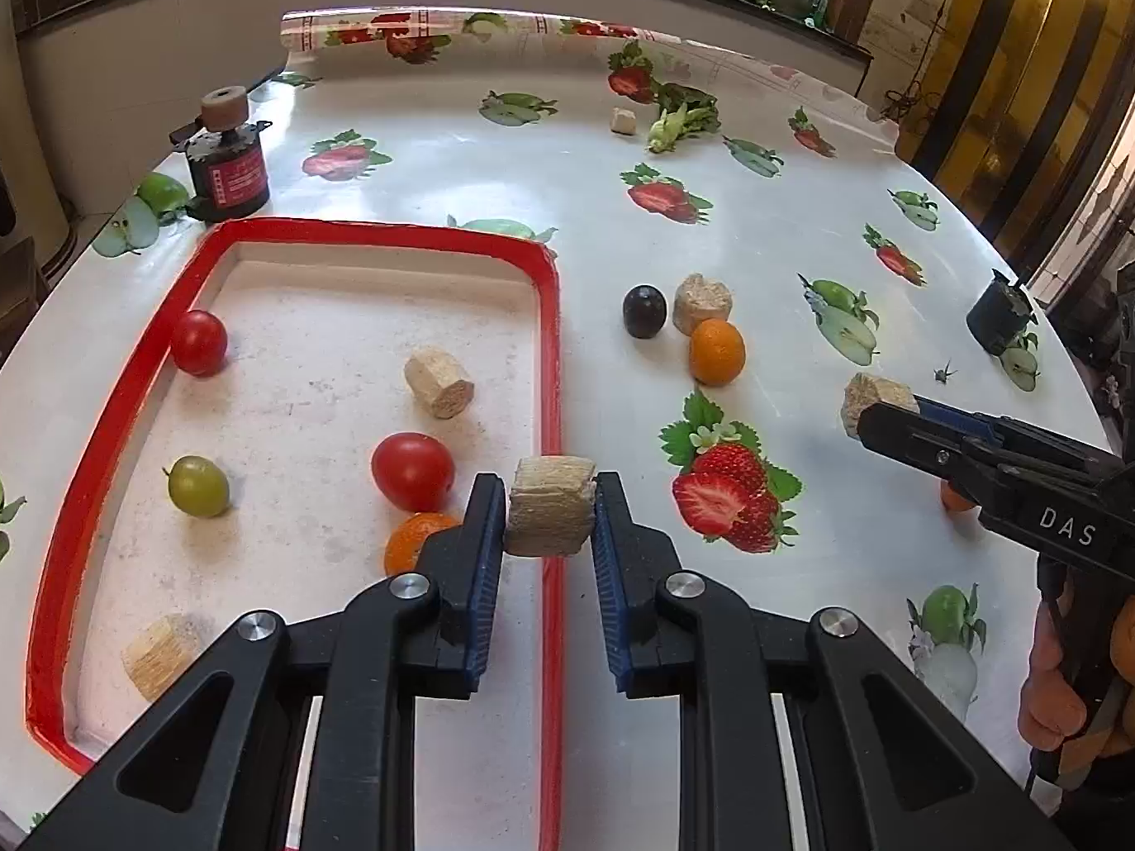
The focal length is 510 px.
Q1. In this picture, how far from the camera is the small chunk at 549,521 in millimeters?
A1. 113

Q2. How much is the width of the glossy red tomato at 411,465 in millimeters?
A2. 33

Q3. how far away is the glossy red tomato at 411,465 from the small chunk at 549,521
(Unit: millimeters)
A3. 90

Q4. What depth would a depth sensor at the camera report for the glossy red tomato at 411,465 in millimeters?
A4. 187

